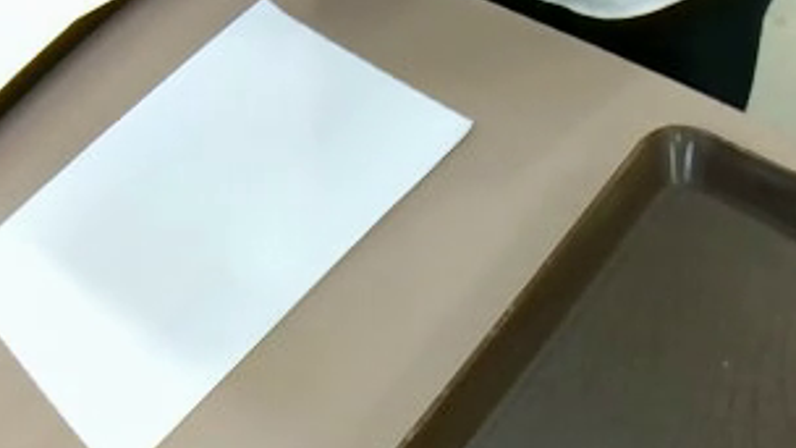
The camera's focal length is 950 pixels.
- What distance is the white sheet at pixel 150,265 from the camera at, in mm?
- 588 mm
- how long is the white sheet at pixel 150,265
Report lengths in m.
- 0.302 m
